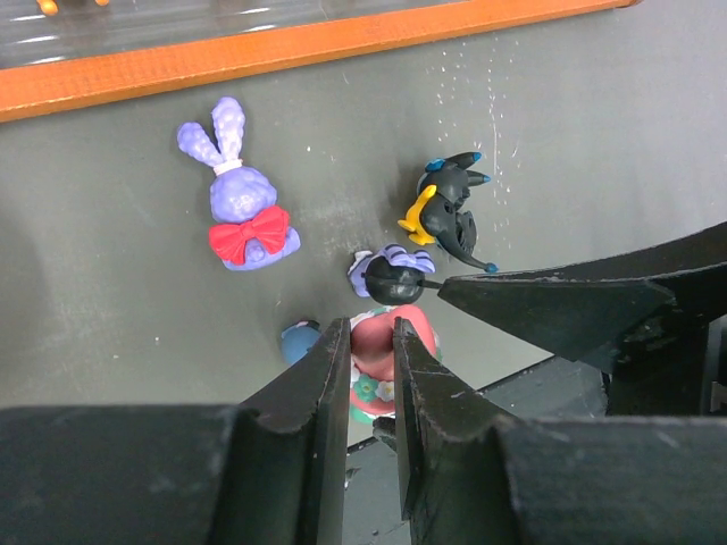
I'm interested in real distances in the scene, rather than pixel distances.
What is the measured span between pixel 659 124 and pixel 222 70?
0.41 metres

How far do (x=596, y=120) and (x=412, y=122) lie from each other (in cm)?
18.9

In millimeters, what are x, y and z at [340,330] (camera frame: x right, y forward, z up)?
(-8, 130, -17)

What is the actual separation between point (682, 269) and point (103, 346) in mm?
256

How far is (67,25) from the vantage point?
0.22m

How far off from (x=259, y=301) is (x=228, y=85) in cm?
12.7

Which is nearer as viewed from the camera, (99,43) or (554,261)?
(99,43)

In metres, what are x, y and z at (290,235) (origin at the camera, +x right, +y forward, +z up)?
(-0.044, 0.246, 0.021)

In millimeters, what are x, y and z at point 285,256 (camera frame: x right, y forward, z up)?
(-46, 246, 10)

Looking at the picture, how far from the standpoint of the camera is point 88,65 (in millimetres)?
206

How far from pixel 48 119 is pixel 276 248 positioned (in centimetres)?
12.9

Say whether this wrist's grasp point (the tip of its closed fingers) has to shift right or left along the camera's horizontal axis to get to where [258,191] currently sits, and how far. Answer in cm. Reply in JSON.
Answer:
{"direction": "left", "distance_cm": 5.9}

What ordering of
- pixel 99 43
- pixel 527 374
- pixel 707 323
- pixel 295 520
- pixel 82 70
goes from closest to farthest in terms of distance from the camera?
pixel 295 520, pixel 707 323, pixel 82 70, pixel 99 43, pixel 527 374

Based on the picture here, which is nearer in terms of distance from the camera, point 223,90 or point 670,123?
point 223,90

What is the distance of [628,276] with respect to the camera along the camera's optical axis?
0.14 metres

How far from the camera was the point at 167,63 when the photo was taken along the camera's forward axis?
22.0 centimetres

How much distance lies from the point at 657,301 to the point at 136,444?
0.509 feet

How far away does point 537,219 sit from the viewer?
0.36 meters

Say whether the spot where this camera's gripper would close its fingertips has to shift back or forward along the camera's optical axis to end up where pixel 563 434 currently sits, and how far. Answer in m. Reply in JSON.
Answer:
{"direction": "back", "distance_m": 0.116}

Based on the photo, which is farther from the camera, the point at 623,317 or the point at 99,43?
the point at 99,43

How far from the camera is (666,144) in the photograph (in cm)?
42.7

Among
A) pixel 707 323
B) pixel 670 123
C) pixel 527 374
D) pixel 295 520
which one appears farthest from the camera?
pixel 670 123

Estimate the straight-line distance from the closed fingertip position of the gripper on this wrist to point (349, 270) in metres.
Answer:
0.14

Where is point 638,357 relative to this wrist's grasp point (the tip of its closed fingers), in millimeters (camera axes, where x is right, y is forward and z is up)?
(101, 17, -13)

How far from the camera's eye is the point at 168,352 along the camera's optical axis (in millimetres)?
243

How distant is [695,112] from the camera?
44.7cm

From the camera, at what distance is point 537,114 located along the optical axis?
1.170ft
